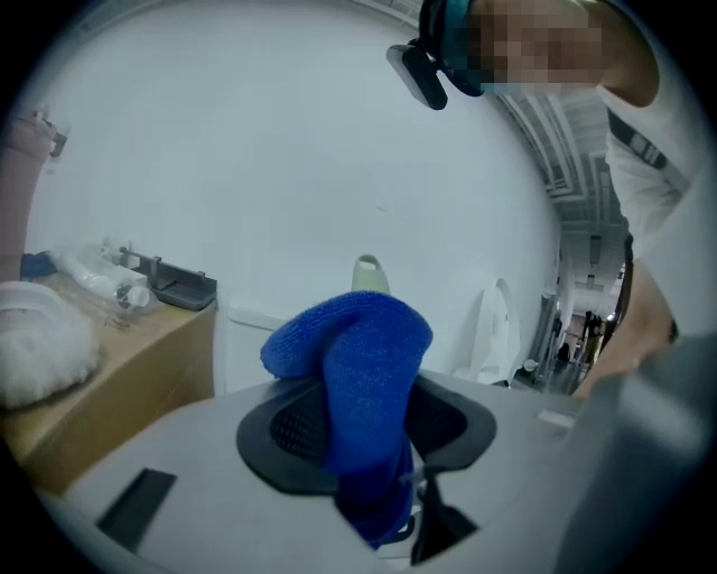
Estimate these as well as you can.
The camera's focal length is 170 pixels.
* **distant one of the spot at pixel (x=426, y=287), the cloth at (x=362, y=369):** The spot at pixel (x=426, y=287).
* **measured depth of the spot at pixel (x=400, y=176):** 53.6 centimetres.
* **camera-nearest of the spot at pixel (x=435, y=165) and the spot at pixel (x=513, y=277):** The spot at pixel (x=435, y=165).
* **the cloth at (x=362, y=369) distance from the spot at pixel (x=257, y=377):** 28.9 centimetres.
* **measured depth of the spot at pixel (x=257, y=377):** 25.6 centimetres.
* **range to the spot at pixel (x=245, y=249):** 40.5 centimetres.
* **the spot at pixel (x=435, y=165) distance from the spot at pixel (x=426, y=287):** 51.3 centimetres.
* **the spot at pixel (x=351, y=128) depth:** 45.1 centimetres.
